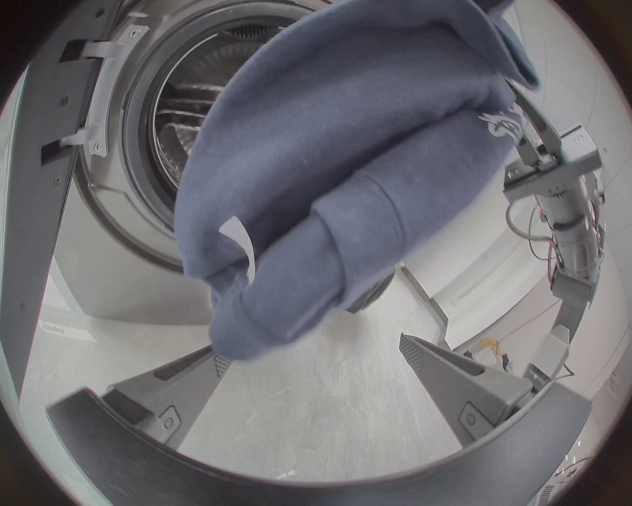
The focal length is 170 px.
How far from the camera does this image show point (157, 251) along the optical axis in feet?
0.623

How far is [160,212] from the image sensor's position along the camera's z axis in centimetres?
15.9

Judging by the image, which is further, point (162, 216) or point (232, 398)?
point (232, 398)

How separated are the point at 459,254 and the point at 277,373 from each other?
2259 mm

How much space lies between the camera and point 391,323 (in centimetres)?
105.9

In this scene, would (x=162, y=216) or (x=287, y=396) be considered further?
(x=287, y=396)

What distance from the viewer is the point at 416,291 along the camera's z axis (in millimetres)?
2015

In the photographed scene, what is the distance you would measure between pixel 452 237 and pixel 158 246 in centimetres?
245.0

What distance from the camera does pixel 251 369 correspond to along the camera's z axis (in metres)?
0.396

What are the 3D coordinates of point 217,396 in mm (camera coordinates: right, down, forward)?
(-229, 338, 294)

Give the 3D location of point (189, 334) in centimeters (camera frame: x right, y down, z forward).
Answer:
(-32.4, 21.0, 35.3)

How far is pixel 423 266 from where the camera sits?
1.994 meters

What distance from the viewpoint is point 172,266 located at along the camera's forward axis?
0.711 ft

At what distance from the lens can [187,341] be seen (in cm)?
33.9

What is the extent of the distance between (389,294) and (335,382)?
1051 mm

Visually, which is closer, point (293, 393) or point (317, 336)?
point (293, 393)

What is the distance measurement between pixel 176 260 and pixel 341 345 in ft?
2.181
